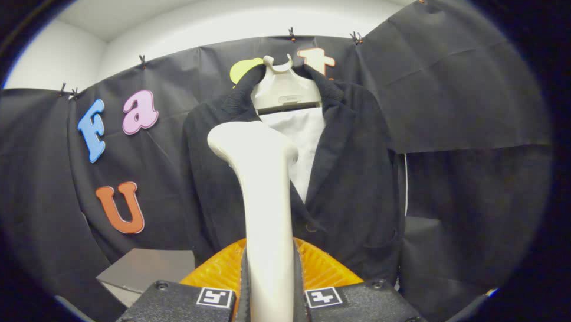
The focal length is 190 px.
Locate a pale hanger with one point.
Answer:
(283, 93)

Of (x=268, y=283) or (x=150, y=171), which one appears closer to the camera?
(x=268, y=283)

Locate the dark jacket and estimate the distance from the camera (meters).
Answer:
(351,184), 0.323 meters

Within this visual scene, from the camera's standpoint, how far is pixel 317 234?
0.990 feet

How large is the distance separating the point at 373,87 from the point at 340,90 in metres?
0.666

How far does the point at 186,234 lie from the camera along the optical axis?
666mm

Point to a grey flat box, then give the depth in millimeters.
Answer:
(150, 270), 372 millimeters

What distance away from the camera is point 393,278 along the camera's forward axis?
310mm

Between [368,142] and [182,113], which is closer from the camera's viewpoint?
[368,142]

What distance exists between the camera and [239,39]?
747mm

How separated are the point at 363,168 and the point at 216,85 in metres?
0.699

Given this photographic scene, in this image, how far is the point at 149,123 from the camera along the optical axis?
0.641 meters

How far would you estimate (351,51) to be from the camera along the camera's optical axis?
85.3cm

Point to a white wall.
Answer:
(245, 19)

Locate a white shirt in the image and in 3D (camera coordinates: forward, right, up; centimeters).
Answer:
(307, 143), at (33.1, 3.8, 3.6)

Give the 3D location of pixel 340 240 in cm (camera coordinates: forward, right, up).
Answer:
(30.7, 10.2, -16.5)

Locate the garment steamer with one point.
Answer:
[262, 214]

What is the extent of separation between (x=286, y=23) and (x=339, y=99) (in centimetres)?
90.0

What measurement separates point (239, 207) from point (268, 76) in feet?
0.976

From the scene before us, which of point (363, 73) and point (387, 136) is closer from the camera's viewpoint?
point (387, 136)

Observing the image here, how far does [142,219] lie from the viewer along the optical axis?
0.622 m

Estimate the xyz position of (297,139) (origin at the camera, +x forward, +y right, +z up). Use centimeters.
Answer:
(33.2, 2.0, 4.3)

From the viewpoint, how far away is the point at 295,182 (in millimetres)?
313
